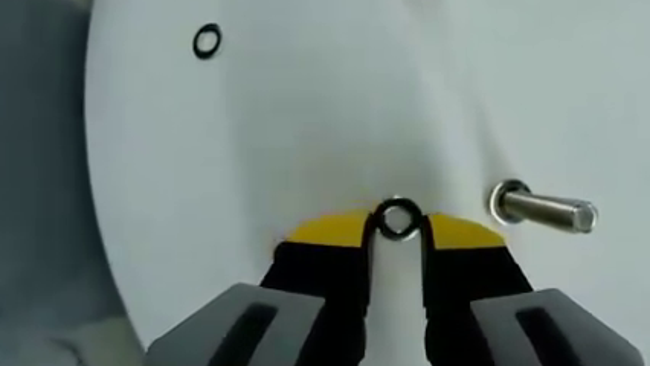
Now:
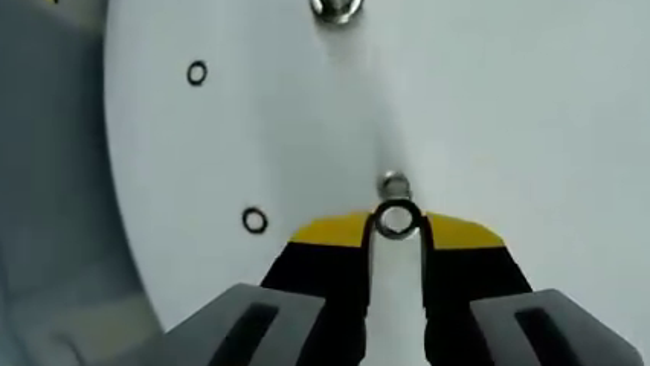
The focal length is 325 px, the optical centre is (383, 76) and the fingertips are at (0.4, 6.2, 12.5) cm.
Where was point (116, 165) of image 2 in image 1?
[92, 154]
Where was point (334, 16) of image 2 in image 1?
out of view
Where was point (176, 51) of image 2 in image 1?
[180, 16]
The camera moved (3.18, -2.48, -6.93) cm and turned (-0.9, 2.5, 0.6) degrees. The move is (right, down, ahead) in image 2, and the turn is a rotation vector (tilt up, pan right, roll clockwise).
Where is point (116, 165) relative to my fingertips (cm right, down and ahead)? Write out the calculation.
In image 1: (92, 154)
Lens distortion: too large to triangulate
Depth by eye ≈ 18.7 cm
Right of the camera ≈ -21.3 cm
Down from the camera ≈ 7.2 cm
From the fingertips = (right, down, depth) - fingertips = (-21.3, 7.2, 18.7) - (0.4, 6.2, 12.5) = (-21.7, 1.0, 6.2) cm
Is that point where the fingertips would close? no
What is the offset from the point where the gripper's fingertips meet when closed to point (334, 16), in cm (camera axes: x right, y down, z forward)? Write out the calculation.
In image 1: out of view, so can't triangulate
Depth by eye ≈ 20.3 cm
Right of the camera = (x - centre x) * depth / focal length = (334 - 383) * 20.3 / 325 = -3.1 cm
Down from the camera = (y - centre y) * depth / focal length = (16 - 76) * 20.3 / 325 = -3.7 cm
From the fingertips = (right, down, depth) - fingertips = (-3.1, -3.7, 20.3) - (0.4, 6.2, 12.5) = (-3.5, -9.9, 7.8) cm
Is that point where the fingertips would close? no
